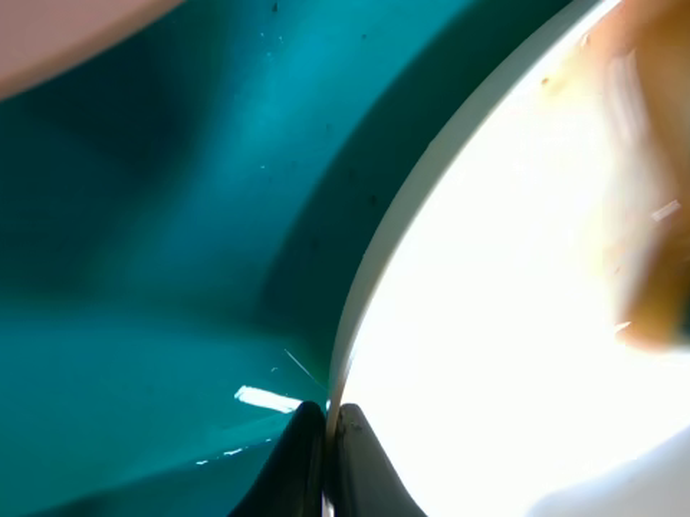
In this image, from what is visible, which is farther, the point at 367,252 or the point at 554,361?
the point at 554,361

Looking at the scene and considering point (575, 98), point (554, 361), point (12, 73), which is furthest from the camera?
point (554, 361)

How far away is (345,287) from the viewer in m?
0.105

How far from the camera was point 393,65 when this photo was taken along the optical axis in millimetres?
80

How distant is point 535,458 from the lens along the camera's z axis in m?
0.155

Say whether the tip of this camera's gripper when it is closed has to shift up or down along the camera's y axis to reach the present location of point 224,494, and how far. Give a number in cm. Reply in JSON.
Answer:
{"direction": "down", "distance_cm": 2.9}

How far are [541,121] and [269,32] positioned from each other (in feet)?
0.184

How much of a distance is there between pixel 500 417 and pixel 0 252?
12.8 cm

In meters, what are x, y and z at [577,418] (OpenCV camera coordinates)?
(0.076, 0.052, 0.154)

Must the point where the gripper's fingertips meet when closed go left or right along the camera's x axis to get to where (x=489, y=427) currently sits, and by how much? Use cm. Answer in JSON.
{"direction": "right", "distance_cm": 4.6}

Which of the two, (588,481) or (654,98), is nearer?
(654,98)

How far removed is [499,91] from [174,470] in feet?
0.385

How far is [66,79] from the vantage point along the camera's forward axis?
0.064 m

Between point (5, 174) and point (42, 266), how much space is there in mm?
17

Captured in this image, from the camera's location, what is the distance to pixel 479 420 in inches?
5.22

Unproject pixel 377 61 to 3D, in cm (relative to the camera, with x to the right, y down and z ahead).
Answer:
(0.5, -3.3, 7.9)

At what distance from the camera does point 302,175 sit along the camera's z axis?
8.6 cm

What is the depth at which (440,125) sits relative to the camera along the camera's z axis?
91 mm

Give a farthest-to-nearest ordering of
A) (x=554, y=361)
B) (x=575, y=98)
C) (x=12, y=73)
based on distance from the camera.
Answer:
(x=554, y=361)
(x=575, y=98)
(x=12, y=73)

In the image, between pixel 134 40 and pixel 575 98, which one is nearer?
pixel 134 40

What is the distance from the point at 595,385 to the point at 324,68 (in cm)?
13.2

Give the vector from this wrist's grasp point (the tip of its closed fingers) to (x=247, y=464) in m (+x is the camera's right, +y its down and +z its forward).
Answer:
(-0.022, 0.022, 0.030)

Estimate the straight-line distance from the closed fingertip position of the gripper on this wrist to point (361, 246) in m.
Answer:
0.038

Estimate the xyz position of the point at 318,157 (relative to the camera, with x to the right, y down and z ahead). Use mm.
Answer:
(-5, -18, 85)

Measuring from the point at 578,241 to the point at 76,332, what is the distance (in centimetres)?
11.5

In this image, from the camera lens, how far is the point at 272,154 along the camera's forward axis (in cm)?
8.1

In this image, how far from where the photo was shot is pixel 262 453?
0.415 feet
